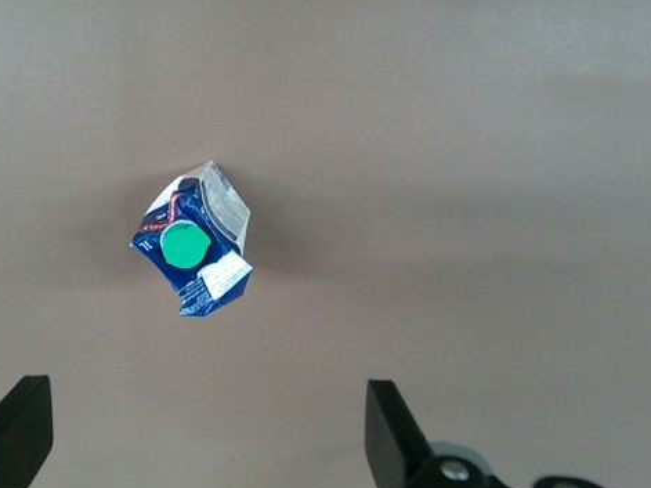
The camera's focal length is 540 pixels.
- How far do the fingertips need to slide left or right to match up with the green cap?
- left 32 mm
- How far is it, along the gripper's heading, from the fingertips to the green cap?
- 216 mm
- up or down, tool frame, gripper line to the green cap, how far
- up 5 mm
